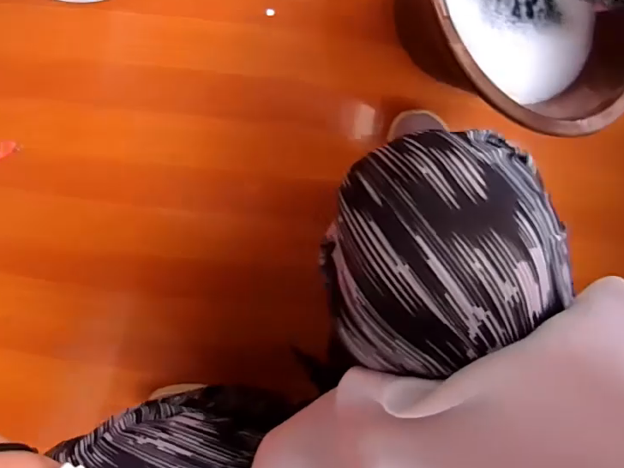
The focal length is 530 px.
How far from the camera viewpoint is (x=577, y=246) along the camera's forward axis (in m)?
0.670

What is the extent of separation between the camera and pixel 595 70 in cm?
48.5

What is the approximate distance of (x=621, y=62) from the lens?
47.2 centimetres

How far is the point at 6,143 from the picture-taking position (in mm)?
538

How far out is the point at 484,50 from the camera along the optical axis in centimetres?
48.7

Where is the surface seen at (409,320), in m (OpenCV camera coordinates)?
(0.045, 0.040, 0.239)

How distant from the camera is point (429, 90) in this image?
636 mm

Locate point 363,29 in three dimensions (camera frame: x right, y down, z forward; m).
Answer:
(0.065, -0.240, 0.593)

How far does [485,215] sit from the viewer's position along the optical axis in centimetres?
22.8

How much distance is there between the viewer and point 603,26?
1.610ft

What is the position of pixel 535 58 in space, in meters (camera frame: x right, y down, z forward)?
(0.239, -0.174, 0.497)

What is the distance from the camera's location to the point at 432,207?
0.757 ft
